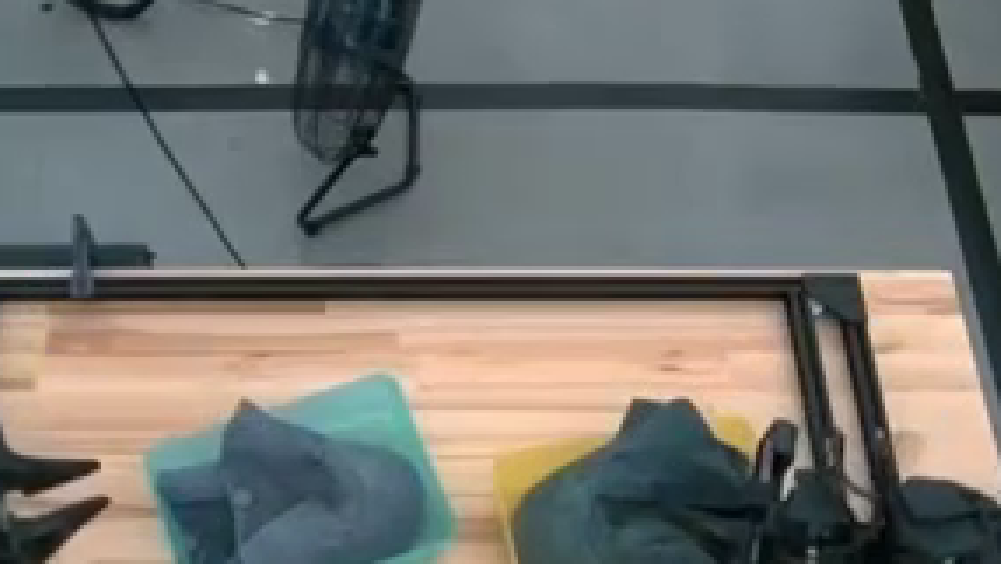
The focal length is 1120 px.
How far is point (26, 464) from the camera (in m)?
0.850
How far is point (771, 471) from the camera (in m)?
0.896
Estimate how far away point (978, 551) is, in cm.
84.3
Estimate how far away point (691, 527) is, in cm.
88.6
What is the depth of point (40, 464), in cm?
85.3
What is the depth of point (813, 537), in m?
0.796
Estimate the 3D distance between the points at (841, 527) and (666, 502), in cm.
13.1
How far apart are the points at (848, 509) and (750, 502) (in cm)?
7.2
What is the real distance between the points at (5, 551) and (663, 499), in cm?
50.5
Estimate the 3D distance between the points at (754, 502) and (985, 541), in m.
0.171
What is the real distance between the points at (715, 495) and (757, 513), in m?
0.037
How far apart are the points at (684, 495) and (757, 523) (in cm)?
6.1
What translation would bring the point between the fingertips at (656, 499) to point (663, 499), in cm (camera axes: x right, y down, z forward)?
0.4, 0.0, -0.7
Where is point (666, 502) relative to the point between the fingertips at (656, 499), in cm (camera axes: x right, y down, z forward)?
0.6, 0.2, -0.9
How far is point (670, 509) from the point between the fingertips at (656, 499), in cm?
1.5
